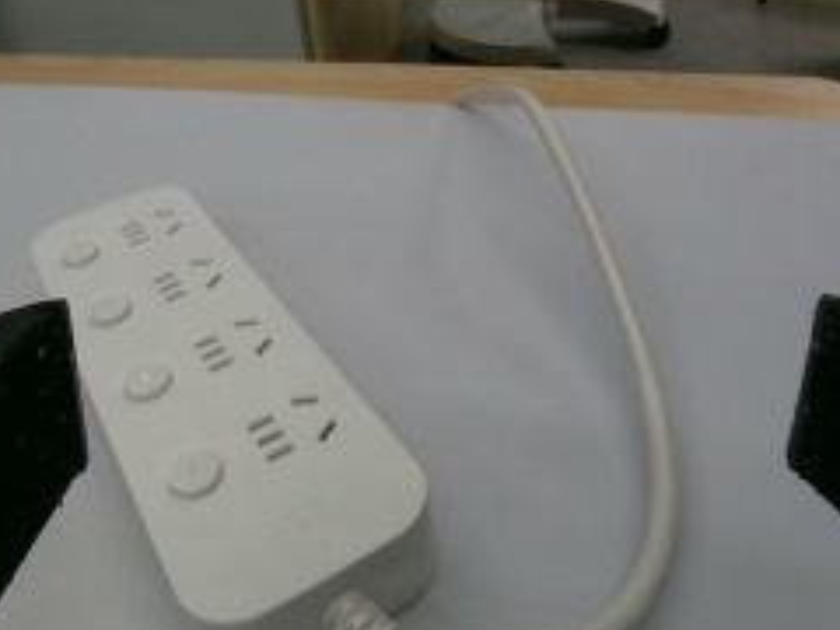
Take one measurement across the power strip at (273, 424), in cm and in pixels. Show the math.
Real size ≈ 6.6 cm
Edge pixels: (130, 485), (355, 390)
Apparent size = sqrt((355 - 130)^2 + (485 - 390)^2) = 244 px
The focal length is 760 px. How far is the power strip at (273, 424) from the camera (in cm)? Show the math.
Distance from the camera = focal length * real size / apparent size = 760 * 6.6 / 244 = 20.6 cm
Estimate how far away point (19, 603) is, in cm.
21.0
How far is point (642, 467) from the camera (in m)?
0.223
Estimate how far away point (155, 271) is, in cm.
27.5
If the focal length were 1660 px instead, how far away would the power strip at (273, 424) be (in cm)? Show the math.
Distance from the camera = focal length * real size / apparent size = 1660 * 6.6 / 244 = 44.9 cm
